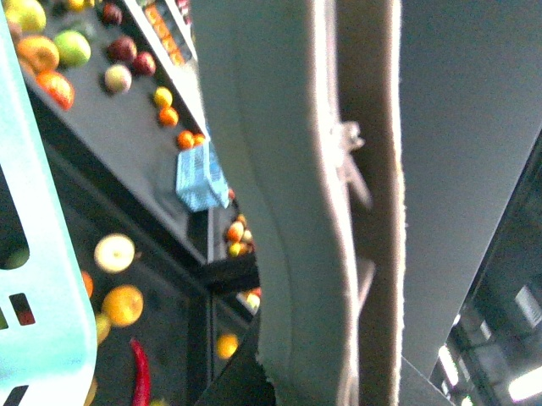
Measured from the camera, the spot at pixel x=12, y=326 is 0.243 m away.
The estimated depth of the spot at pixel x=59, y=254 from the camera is 0.178 m.
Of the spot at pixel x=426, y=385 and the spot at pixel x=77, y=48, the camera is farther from the spot at pixel x=77, y=48.
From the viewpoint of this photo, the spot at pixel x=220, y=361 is 0.063 m away.
